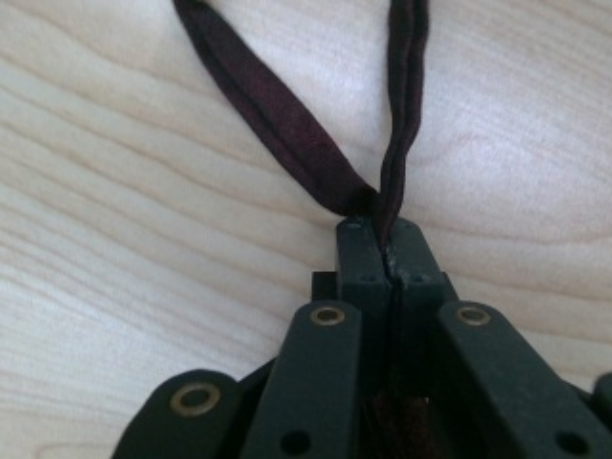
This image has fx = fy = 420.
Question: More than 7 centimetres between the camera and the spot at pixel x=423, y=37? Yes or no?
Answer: yes

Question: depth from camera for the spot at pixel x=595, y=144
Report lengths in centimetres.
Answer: around 9.9 centimetres

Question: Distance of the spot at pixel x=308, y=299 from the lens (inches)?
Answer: around 4.3 inches

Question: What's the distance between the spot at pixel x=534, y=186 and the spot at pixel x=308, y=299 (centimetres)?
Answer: around 6.5 centimetres

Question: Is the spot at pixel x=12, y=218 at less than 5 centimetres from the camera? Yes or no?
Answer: no

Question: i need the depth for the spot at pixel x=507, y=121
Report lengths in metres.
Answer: around 0.101 metres

